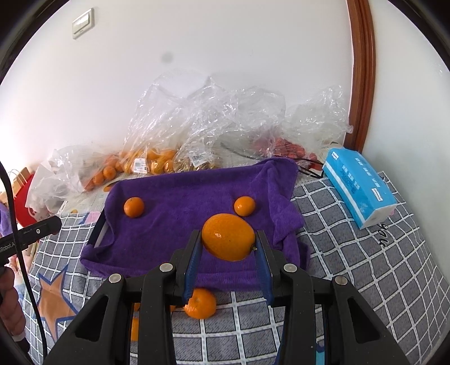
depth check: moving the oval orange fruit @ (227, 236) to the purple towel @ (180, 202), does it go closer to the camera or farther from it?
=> farther
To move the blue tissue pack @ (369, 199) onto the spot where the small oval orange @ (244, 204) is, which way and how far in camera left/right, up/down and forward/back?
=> left: 0.189 m, down: 0.008 m, forward: 0.068 m
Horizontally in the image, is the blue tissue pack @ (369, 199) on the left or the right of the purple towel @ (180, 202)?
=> right
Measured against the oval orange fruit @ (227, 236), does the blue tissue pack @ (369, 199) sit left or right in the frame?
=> right
